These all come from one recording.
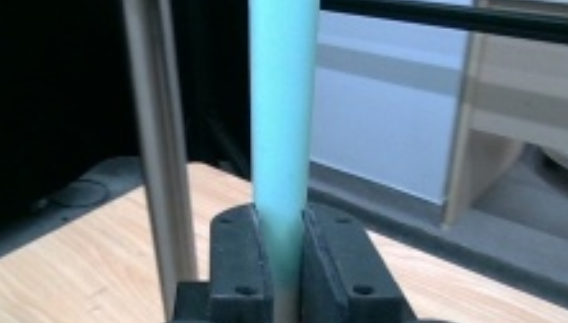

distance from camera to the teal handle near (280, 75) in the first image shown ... 0.089 meters
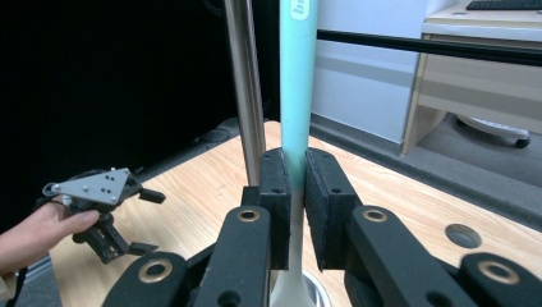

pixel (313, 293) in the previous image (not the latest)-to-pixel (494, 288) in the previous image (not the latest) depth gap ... 0.490 meters
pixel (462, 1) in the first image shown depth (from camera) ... 1.453 meters
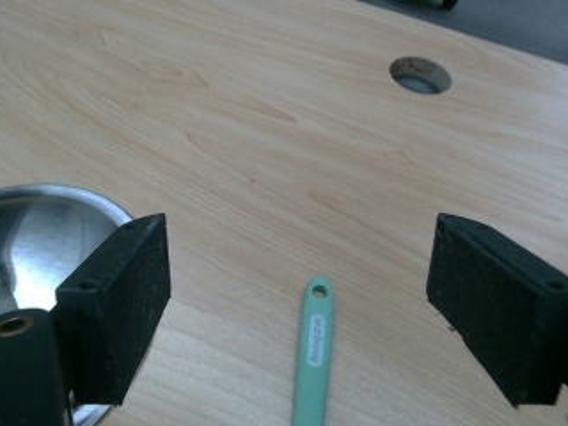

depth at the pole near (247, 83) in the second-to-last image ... 0.187 meters
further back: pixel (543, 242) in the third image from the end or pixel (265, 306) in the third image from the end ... pixel (543, 242) in the third image from the end
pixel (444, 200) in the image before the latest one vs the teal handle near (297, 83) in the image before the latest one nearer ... the teal handle near (297, 83) in the image before the latest one
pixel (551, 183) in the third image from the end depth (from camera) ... 1.936 meters
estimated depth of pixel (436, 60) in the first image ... 1.540 meters
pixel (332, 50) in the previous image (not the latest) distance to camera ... 1.625 meters
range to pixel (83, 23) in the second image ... 1.127 meters
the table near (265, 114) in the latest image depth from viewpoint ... 0.268 meters
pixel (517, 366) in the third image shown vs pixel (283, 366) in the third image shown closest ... pixel (517, 366) in the third image shown
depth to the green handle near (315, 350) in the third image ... 0.172 meters
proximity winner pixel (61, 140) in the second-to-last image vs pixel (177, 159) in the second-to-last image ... pixel (61, 140) in the second-to-last image
